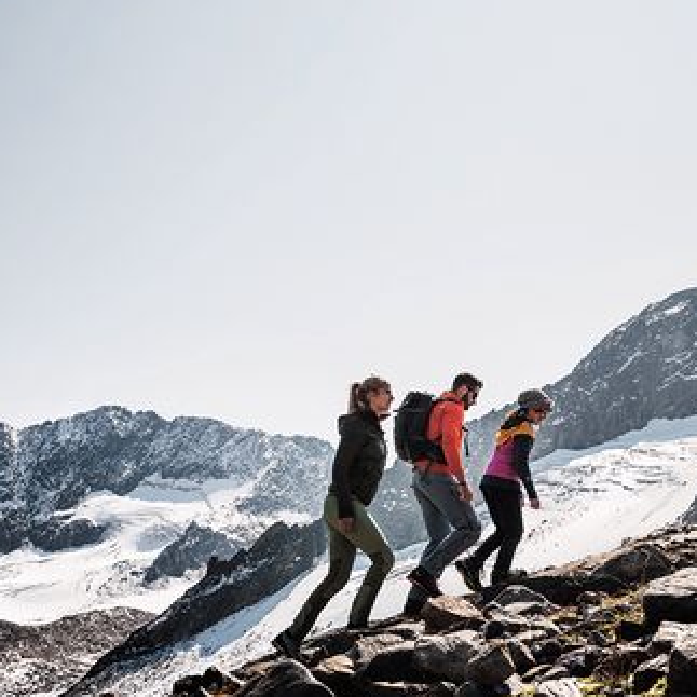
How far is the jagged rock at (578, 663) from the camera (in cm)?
640.4
